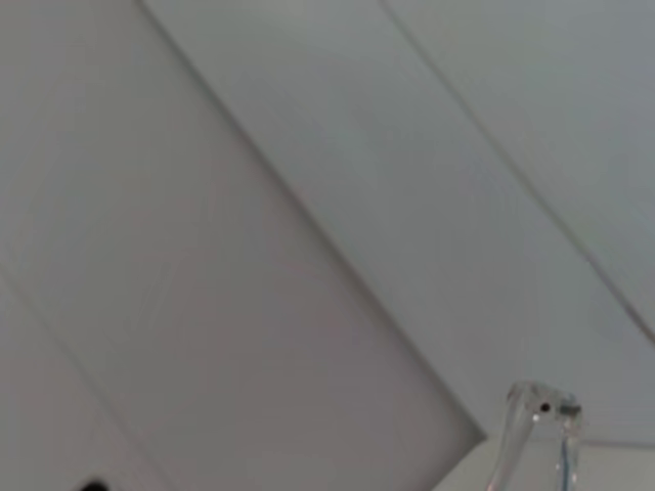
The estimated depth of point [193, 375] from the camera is seventy-four centimetres.
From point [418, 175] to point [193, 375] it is thirty-six centimetres.
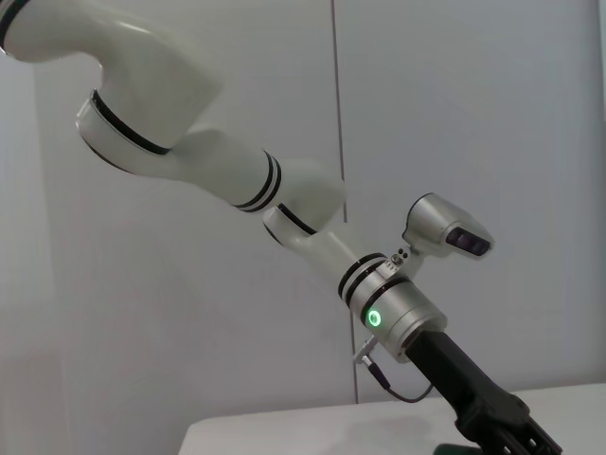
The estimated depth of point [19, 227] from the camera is one hundred nineteen centimetres.
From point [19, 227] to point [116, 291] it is fifty-eight centimetres.
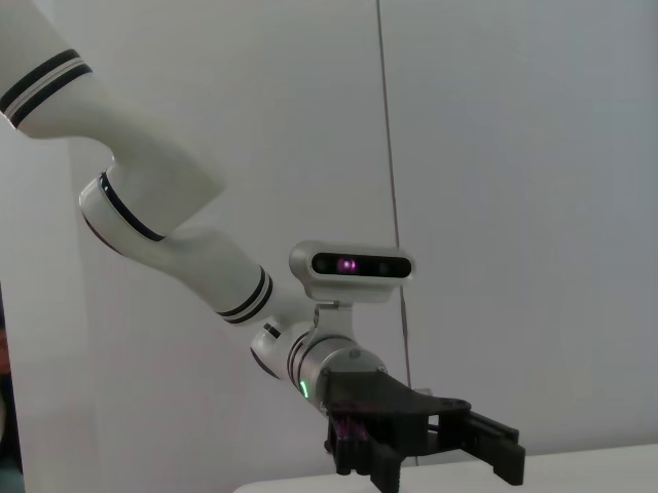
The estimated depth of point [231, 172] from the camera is seventy-three centimetres.
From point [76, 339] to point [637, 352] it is ninety-nine centimetres.
